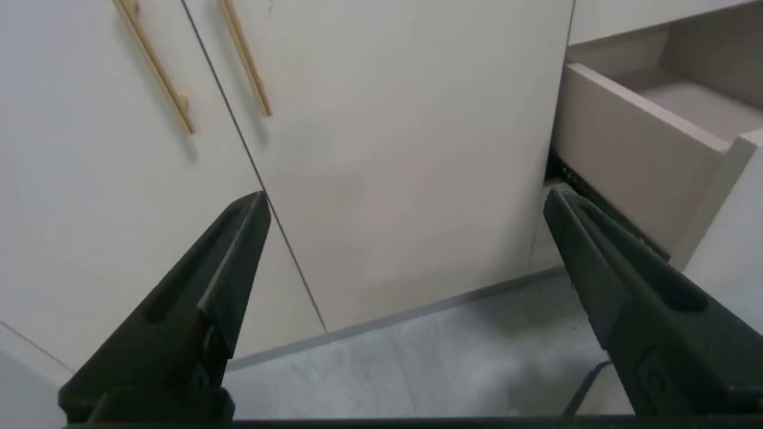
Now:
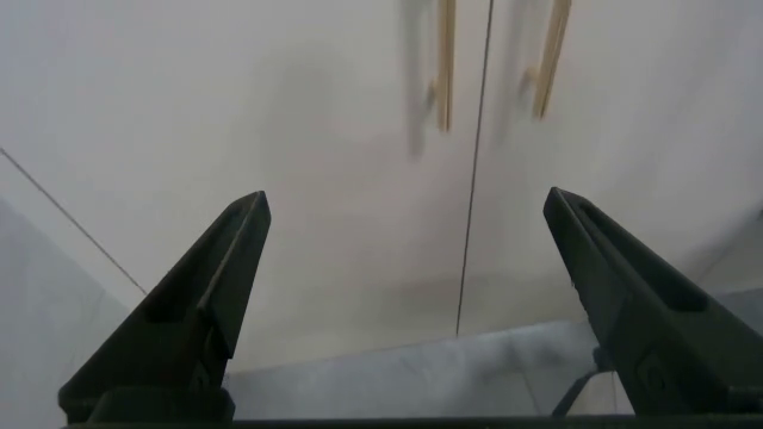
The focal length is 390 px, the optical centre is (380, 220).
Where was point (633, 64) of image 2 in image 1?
[330, 60]
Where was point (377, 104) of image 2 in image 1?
[127, 110]
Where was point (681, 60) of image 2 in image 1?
[369, 54]
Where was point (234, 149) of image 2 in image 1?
[22, 156]
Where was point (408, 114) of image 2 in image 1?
[157, 116]
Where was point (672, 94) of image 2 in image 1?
[379, 81]
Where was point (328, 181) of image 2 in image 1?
[115, 178]
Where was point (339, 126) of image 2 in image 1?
[104, 131]
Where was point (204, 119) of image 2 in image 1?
out of view
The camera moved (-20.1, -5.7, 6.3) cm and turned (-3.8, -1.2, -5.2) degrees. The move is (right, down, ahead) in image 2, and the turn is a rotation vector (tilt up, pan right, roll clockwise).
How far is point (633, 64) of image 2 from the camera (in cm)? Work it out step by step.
Match in image 1: (330, 60)
Lens distortion: small
With the camera's turn undone = (330, 60) rotated by (3.8, 1.2, 5.2) degrees = (353, 26)
Shift in x = 353 - 633 = -280 px
Pixels from centre = 353 - 380 = -27 px
Depth = (focal length * move right - pixels from centre * move ahead) / shift = (390 * (-20.1) - (-27) * 6.3) / (-280) = (-7839 - (-170.1)) / (-280) = -7668.9 / (-280) = 27.4 cm
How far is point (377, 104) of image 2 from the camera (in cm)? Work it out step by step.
Match in image 1: (127, 110)
Lens distortion: small
With the camera's turn undone = (127, 110) rotated by (3.8, 1.2, 5.2) degrees = (145, 61)
Shift in x = 145 - 377 = -232 px
Pixels from centre = 145 - 380 = -235 px
Depth = (focal length * move right - pixels from centre * move ahead) / shift = (390 * (-20.1) - (-235) * 6.3) / (-232) = (-7839 - (-1480.5)) / (-232) = -6358.5 / (-232) = 27.4 cm
